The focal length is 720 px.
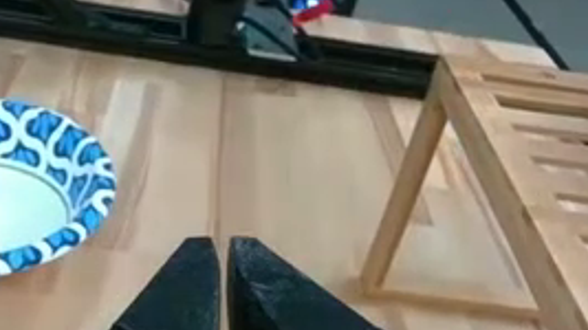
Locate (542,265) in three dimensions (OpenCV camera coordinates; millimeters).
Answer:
(86, 35, 273)

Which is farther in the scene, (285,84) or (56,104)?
(285,84)

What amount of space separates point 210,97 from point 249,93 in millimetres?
41

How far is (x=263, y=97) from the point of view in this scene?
26.85 inches

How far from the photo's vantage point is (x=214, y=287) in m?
0.087

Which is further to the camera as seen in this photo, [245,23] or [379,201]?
[245,23]

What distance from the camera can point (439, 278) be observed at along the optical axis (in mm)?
514

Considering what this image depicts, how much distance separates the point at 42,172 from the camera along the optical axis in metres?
0.495

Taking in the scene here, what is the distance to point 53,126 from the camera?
1.641 ft

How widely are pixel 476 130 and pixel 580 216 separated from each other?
66 millimetres

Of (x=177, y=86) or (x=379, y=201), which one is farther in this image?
(x=177, y=86)

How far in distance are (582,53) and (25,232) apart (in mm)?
3443

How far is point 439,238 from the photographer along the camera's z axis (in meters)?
0.554

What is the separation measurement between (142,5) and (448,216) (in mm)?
418

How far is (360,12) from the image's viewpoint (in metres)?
3.437

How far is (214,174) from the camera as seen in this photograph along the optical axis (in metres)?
0.560

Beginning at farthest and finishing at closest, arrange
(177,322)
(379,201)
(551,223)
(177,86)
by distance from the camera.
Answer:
(177,86), (379,201), (551,223), (177,322)

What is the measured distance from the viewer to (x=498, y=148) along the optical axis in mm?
328

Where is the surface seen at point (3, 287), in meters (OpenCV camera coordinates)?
(-0.175, 0.074, 0.412)

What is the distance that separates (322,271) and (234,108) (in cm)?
21.1

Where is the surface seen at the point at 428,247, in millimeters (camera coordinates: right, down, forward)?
(93, 59, 541)

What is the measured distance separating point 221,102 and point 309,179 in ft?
0.417

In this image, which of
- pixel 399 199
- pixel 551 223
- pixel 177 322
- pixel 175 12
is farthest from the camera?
pixel 175 12
